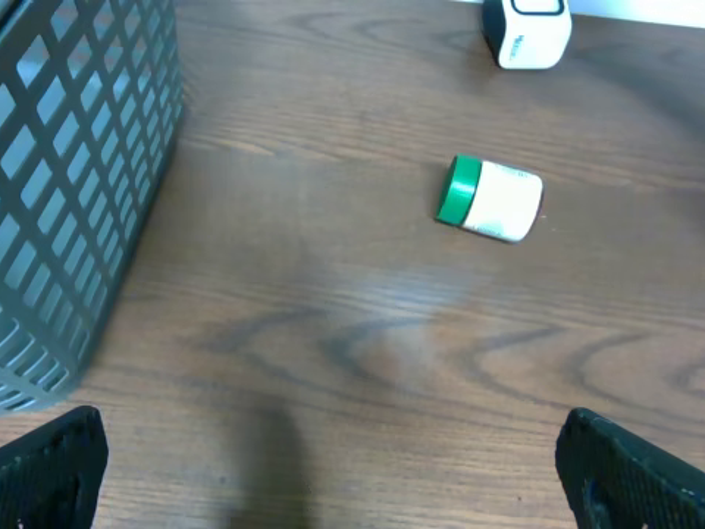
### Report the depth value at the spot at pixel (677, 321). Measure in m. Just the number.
0.469

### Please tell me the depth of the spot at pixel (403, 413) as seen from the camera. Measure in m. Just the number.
0.388

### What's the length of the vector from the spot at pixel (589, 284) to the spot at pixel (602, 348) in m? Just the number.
0.067

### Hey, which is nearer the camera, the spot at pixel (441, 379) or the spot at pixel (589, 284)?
spot at pixel (441, 379)

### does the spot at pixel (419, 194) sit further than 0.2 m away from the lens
Yes

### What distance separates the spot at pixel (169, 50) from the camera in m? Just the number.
0.403

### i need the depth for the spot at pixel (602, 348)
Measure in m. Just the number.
0.443

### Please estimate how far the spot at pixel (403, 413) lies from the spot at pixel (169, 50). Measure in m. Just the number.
0.365

